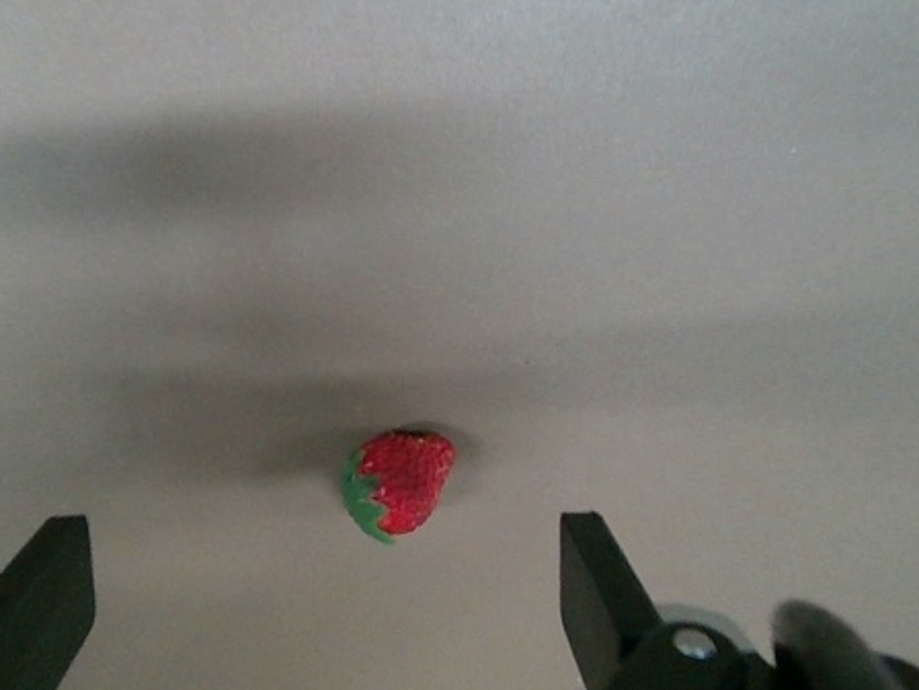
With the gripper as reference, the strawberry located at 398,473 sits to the right.
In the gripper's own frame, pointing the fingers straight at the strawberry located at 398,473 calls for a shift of 18 mm right and 22 mm down.
